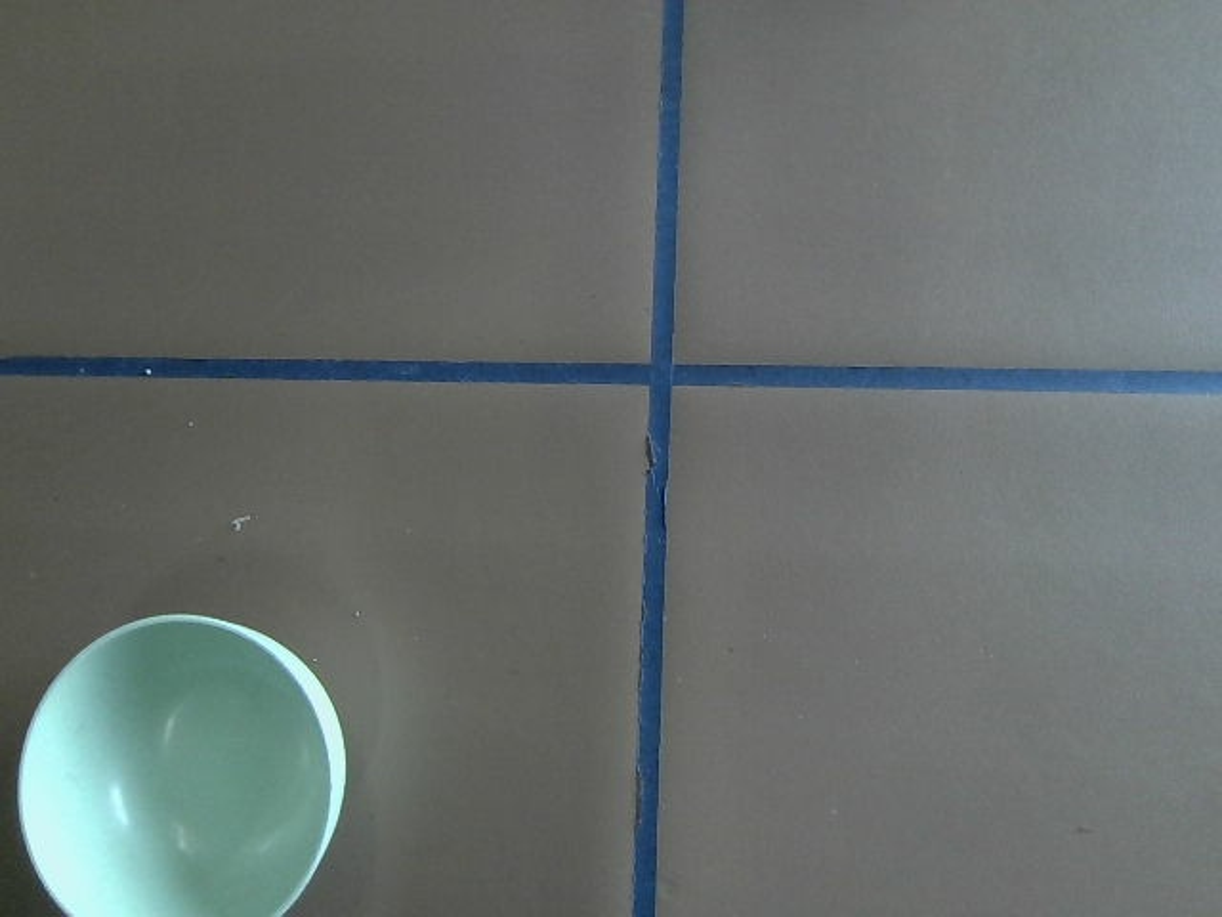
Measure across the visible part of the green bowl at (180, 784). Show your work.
Actual span ≈ 13.1 cm
Opposite edges: (21, 766), (344, 766)
Span in pixels = 344 − 21 = 323 px
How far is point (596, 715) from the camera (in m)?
0.40
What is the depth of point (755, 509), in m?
0.40
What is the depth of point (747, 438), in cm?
40.6
